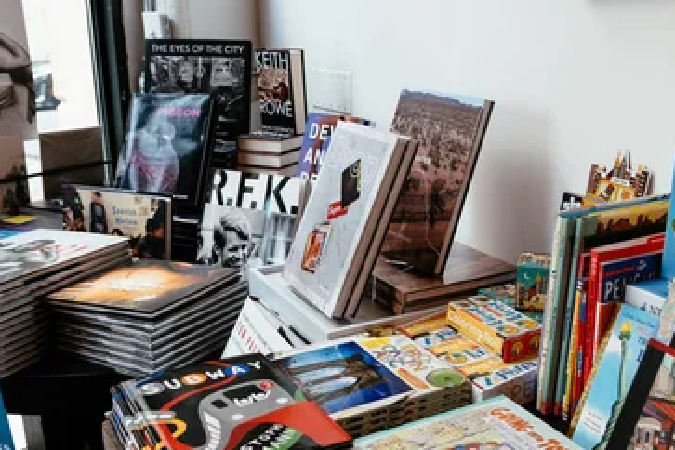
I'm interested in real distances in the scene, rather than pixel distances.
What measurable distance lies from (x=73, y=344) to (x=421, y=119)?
0.83 m

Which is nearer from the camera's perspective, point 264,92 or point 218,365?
point 218,365

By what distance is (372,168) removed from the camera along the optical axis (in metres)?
1.26

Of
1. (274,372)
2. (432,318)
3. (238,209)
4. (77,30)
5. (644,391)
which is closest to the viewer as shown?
(644,391)

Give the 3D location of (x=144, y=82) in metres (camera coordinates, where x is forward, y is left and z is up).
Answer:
(2.13, 0.55, 0.41)

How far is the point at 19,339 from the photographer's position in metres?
1.44

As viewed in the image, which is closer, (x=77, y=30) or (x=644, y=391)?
(x=644, y=391)

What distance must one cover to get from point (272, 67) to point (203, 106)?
0.23 meters

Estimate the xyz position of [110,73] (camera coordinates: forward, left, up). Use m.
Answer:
(2.36, 0.71, 0.48)

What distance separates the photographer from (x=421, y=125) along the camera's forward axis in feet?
4.88

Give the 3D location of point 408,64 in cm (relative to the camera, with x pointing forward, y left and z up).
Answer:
(173, -17, 39)

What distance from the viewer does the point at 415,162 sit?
1.47 meters

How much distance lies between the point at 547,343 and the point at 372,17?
1.09m

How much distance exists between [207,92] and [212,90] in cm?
2

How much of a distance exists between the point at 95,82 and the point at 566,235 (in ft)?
5.96

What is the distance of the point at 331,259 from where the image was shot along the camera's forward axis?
130cm

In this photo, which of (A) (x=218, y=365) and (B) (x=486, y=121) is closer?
(A) (x=218, y=365)

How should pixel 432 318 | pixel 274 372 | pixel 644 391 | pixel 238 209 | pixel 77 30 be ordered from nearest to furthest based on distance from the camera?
pixel 644 391 < pixel 274 372 < pixel 432 318 < pixel 238 209 < pixel 77 30

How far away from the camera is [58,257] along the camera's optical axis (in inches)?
61.0

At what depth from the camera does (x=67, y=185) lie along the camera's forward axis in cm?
206

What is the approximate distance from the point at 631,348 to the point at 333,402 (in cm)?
41

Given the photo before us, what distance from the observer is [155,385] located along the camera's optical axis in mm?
1025

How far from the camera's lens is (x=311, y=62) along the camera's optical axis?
212 cm
